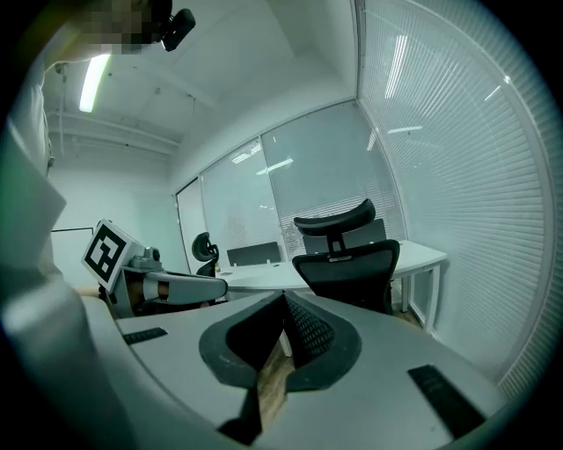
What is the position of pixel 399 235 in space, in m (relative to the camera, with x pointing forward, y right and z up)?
(1.049, 1.139, -0.105)

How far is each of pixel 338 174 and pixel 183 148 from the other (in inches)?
123.99

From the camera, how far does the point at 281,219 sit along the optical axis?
4.985 feet

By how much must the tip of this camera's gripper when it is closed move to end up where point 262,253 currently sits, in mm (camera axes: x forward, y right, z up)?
(1489, -240, -306)

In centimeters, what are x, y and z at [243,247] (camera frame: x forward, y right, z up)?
(171.0, -52.5, -30.7)

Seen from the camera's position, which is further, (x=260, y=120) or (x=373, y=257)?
(x=260, y=120)

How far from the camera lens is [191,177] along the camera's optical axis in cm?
214.6

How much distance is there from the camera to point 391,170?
3.425 ft

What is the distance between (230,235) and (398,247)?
1.834 metres

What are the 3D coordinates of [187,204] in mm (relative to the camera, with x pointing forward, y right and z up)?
(2273, -1860, 392)

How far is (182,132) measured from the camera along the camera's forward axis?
219.3 centimetres

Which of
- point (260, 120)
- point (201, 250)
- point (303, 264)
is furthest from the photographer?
point (260, 120)

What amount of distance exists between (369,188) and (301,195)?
70.1 cm

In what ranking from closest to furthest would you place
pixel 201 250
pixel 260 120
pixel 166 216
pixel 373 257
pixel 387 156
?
pixel 373 257, pixel 201 250, pixel 387 156, pixel 260 120, pixel 166 216

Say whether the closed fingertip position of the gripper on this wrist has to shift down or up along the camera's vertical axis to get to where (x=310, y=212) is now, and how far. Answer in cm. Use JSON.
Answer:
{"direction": "up", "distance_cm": 18.1}

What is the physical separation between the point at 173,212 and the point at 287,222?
8.462 feet

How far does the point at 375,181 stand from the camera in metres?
1.129

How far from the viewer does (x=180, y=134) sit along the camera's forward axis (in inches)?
87.07

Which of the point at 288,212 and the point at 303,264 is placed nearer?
the point at 303,264

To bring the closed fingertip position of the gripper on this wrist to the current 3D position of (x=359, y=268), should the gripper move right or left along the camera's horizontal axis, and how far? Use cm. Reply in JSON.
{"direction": "right", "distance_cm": 34.8}

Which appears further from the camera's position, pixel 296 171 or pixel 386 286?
pixel 296 171

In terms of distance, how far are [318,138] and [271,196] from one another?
864mm

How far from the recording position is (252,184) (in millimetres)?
1649

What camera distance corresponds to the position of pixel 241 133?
1.680 meters

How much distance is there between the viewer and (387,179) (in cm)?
107.9

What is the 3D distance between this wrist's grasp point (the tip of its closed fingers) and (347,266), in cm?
54.4

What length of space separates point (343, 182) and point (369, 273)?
3.269 ft
